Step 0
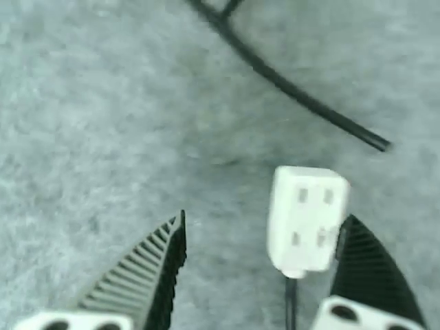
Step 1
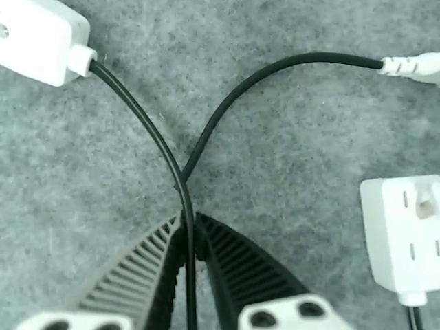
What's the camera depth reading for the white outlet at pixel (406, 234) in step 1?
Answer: approx. 13.0 cm
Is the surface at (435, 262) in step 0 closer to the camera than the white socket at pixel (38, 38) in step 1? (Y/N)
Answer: N
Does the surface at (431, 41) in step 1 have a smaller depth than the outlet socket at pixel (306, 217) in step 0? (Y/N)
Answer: N
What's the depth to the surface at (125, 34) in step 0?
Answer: approx. 15.0 cm
